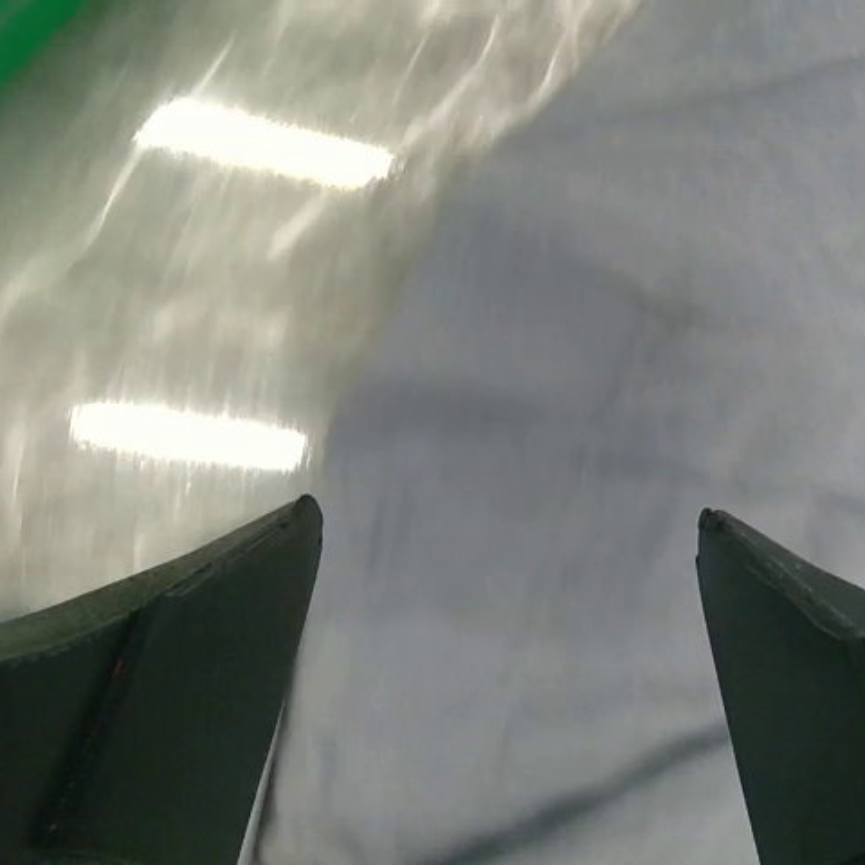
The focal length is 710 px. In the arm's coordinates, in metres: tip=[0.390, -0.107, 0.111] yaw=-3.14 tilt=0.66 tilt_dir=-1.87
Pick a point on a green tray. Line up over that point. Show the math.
Green tray: pixel (2, 31)
Spot straight below the gripper: (455, 417)
Offset right in the image ≈ -0.109 m
Offset up in the image ≈ 0.104 m
Image right, in the arm's axes = (cos(yaw), sin(yaw)) = (cos(-3.14), sin(-3.14)) = (-1.000, -0.002)
Image up, in the arm's axes = (-sin(yaw), cos(yaw)) = (0.002, -1.000)
Move = offset right × image right + offset up × image up = -0.109 × (-1.000, -0.002) + 0.104 × (0.002, -1.000) = (0.109, -0.104) m
Goal = tip + move = (0.390, -0.107) + (0.109, -0.104) = (0.499, -0.211) m
Distance to move = √(0.109² + (-0.104)²) = 0.151 m
Lined up before the move (within 0.02 m)? 0.151 ≥ 0.02, so no
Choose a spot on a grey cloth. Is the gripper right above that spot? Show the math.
Grey cloth: pixel (723, 287)
Spot straight below the gripper: (455, 417)
Offset right in the image ≈ 0.094 m
Offset up in the image ≈ 0.044 m
Image right, in the arm's axes = (cos(yaw), sin(yaw)) = (cos(-3.14), sin(-3.14)) = (-1.000, -0.002)
Image up, in the arm's axes = (-sin(yaw), cos(yaw)) = (0.002, -1.000)
Move = offset right × image right + offset up × image up = 0.094 × (-1.000, -0.002) + 0.044 × (0.002, -1.000) = (-0.094, -0.044) m
Goal = tip + move = (0.390, -0.107) + (-0.094, -0.044) = (0.296, -0.151) m
Distance to move = √((-0.094)² + (-0.044)²) = 0.104 m
Lined up (within 0.02 m)? 0.104 ≥ 0.02, so no
